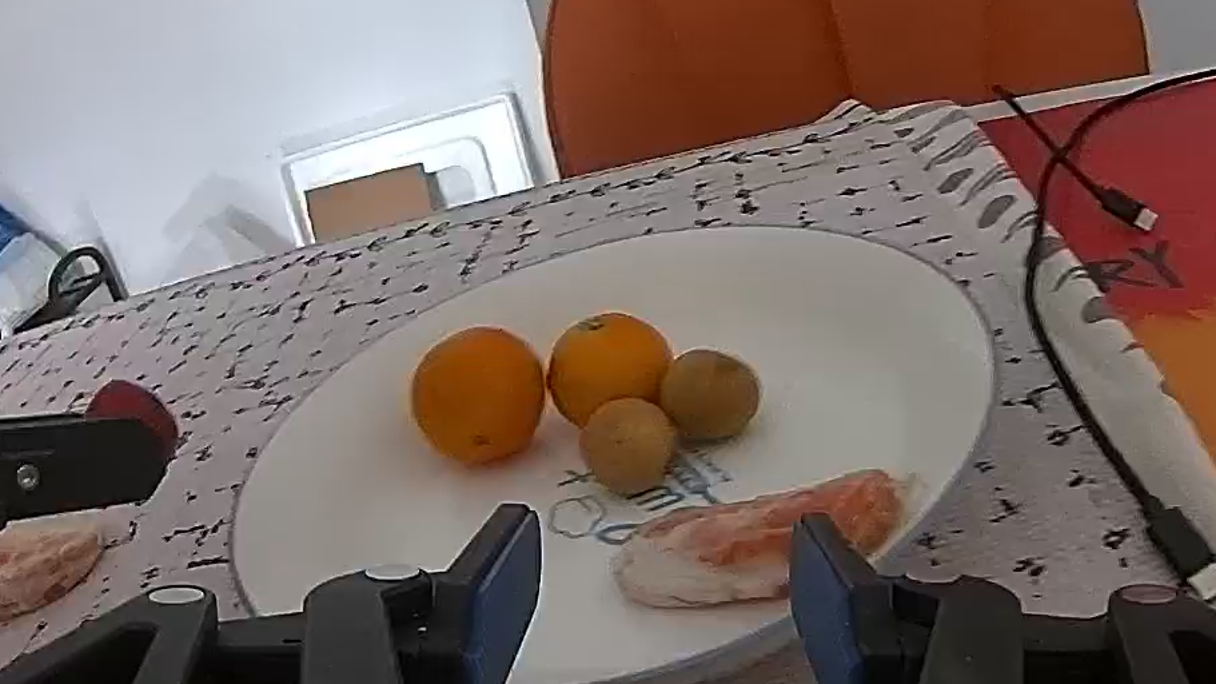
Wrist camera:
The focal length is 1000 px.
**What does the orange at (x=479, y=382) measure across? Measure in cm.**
I'd estimate 3.8 cm.

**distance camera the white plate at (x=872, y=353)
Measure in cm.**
27.5 cm or so.

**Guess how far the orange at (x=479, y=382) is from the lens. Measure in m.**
The orange at (x=479, y=382) sits about 0.270 m away.

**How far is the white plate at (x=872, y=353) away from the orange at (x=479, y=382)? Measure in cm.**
Estimated: 10.9 cm.

